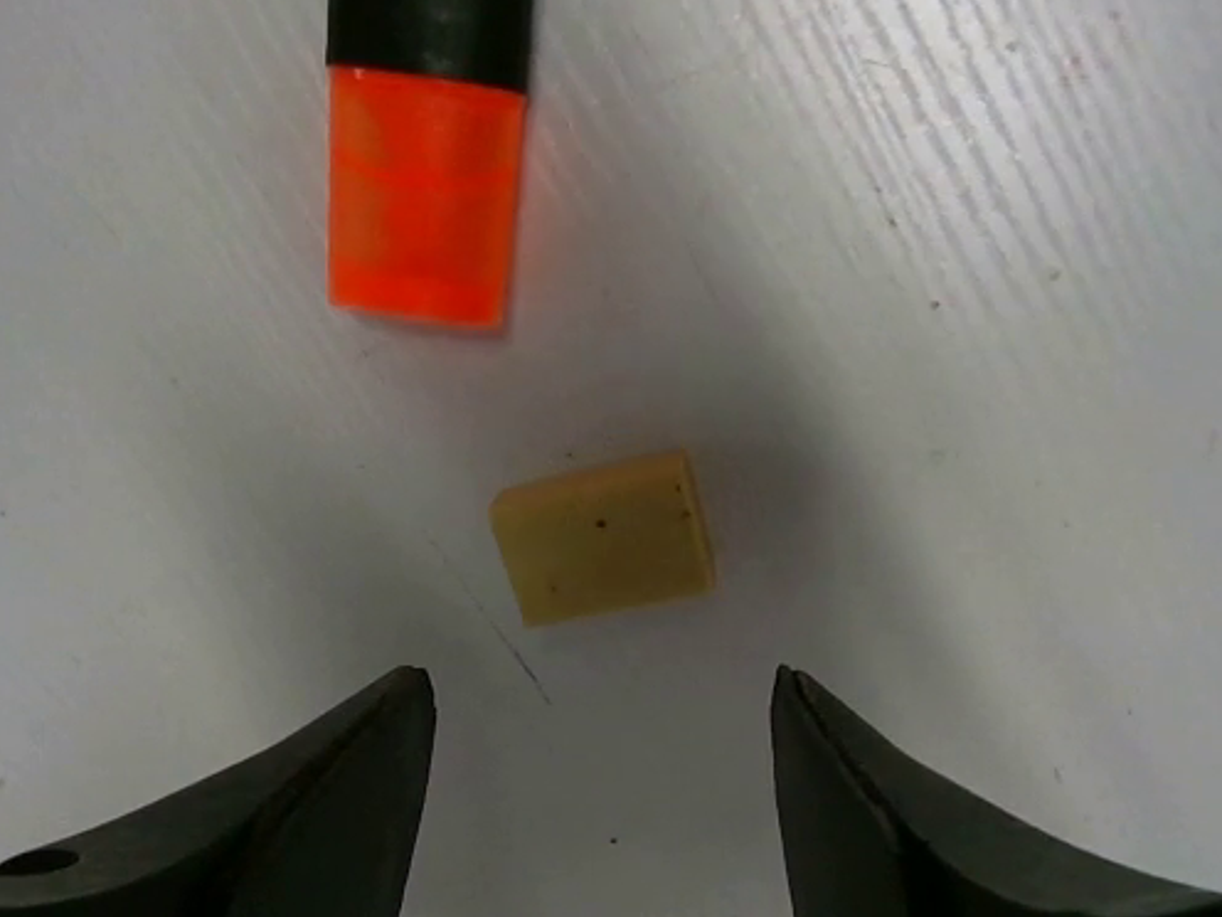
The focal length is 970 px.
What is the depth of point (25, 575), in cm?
18.0
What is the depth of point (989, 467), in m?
0.155
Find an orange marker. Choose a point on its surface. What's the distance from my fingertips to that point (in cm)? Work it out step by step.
Where the fingertips would meet: pixel (600, 689), depth: about 14.9 cm
Orange marker: pixel (429, 50), depth: about 12.5 cm
Ahead = object depth - fingertip depth = 12.5 - 14.9 = -2.4 cm
Right of the fingertips: about -2.1 cm
Down from the fingertips: about -8.6 cm
Distance = sqrt(ahead^2 + right^2 + down^2) = sqrt((-2.4)^2 + (-2.1)^2 + (-8.6)^2) = 9.2 cm
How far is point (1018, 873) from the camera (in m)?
0.073
